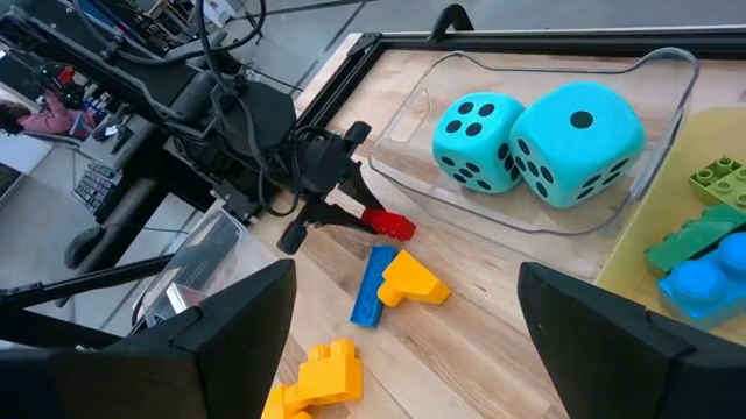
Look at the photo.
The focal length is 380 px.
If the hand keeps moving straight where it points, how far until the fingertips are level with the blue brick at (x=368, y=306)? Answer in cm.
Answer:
~27.1 cm.
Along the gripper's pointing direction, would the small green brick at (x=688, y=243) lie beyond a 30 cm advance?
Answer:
No.
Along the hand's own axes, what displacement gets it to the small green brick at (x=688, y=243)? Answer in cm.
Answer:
Right 21.4 cm, down 6.0 cm, forward 14.7 cm.
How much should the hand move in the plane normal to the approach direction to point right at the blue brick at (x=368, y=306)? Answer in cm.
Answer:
Left 1.7 cm, down 19.9 cm.
